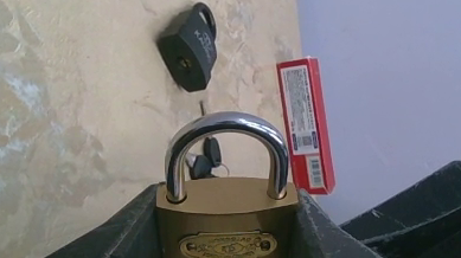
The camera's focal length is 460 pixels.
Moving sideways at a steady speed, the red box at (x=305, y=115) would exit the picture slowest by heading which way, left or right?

left

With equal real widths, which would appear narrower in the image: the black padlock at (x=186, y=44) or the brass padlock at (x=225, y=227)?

the black padlock

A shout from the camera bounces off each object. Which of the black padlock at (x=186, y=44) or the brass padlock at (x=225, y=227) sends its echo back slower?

the black padlock

